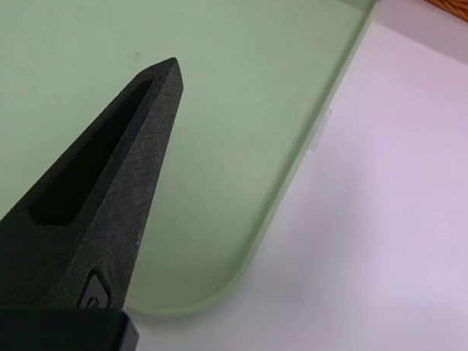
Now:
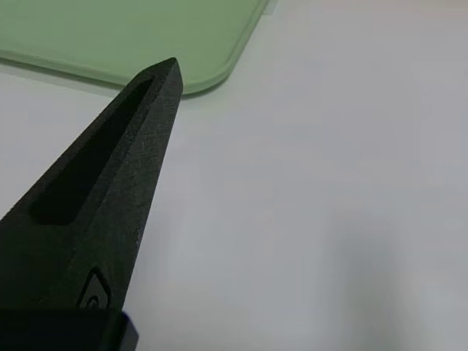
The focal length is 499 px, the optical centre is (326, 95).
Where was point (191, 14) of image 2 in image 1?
[213, 136]
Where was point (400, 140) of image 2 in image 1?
out of view
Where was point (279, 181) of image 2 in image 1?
out of view
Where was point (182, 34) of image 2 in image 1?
[196, 175]
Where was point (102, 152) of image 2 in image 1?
on the gripper
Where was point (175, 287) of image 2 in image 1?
out of view
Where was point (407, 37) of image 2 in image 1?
out of view
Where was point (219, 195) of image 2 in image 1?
out of view
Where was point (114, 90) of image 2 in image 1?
hidden
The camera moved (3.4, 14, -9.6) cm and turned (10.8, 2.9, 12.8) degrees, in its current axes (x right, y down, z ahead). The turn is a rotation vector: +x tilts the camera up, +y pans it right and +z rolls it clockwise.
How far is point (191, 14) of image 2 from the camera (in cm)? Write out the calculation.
In image 1: (213, 136)
Lens distortion: small
Without the rotation = (213, 136) rotated by (-10.8, -2.9, -12.8) degrees = (205, 262)
Disparity in y = 262 − 14 = 248 px
Pixels from centre = 262 − 95 = 167 px
Depth = (focal length × move down − pixels from centre × move ahead) / disparity = (499 × 14 − 167 × (-9.6)) / 248 = (6986 − (-1603.2)) / 248 = 8589.2 / 248 = 34.6 cm
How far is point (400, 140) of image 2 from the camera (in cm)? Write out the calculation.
In image 1: out of view, so can't triangulate
Estimated depth ≈ 28.5 cm
